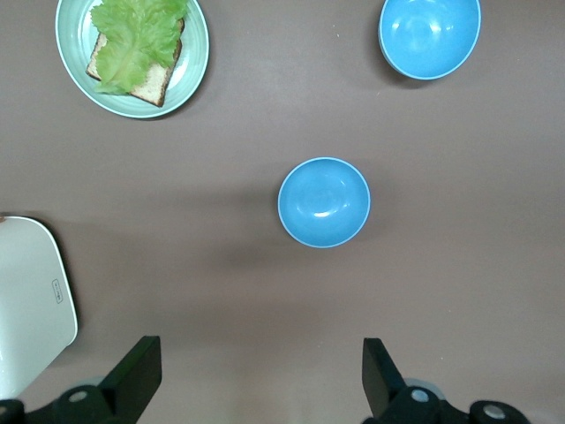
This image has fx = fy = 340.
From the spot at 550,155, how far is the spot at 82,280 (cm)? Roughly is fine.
78 cm

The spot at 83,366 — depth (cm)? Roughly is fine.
60 cm

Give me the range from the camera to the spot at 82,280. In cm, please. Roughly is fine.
56 cm

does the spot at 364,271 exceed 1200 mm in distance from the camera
No

